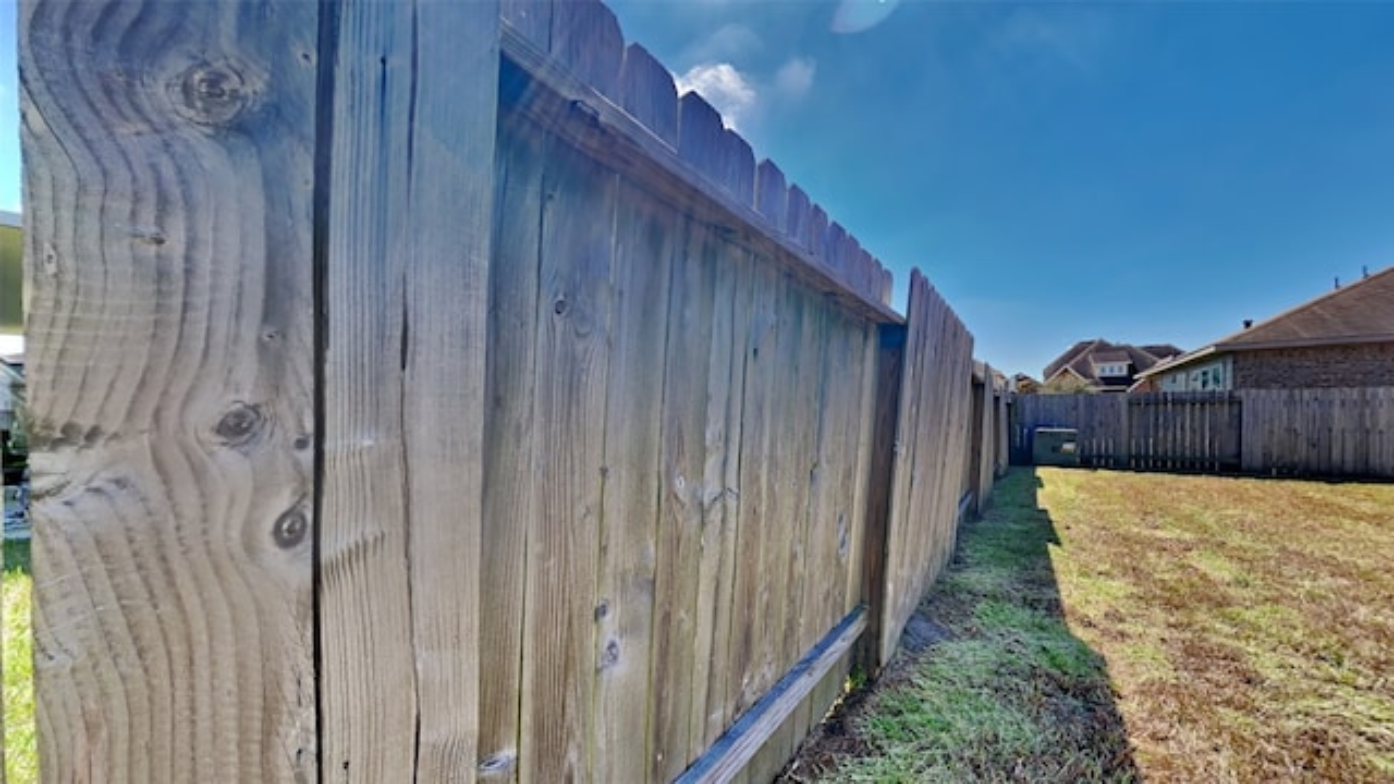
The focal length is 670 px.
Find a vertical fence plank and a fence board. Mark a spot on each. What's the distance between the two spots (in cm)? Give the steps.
Vertical fence plank: pixel (719, 501), depth ≈ 178.3 cm
Fence board: pixel (728, 501), depth ≈ 182.0 cm
Gap across the image ≈ 2.6 cm
Depth gap = 182.0 − 178.3 = 3.7 cm
Total distance = √(gap across the image² + depth gap²) = √(2.6² + 3.7²) = 4.5 cm
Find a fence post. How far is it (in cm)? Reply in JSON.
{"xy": [883, 486], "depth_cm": 280.8}
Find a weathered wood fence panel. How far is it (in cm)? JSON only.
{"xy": [924, 454], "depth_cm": 331.0}
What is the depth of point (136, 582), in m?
0.887
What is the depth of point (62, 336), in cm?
86.0
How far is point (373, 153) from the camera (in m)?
0.988
